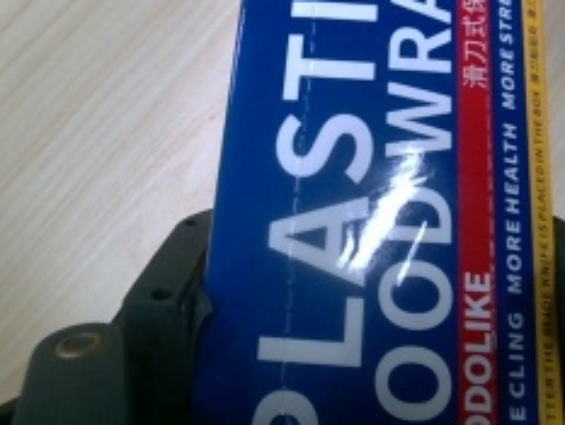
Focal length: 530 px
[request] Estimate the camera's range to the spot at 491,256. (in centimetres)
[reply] 8.2 cm
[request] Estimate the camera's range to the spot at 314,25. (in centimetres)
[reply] 9.6 cm
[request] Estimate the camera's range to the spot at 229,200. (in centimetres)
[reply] 8.8 cm
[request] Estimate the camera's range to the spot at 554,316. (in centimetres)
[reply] 7.9 cm
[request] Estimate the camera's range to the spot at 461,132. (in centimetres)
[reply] 8.9 cm
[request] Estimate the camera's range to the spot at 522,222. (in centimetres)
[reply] 8.4 cm
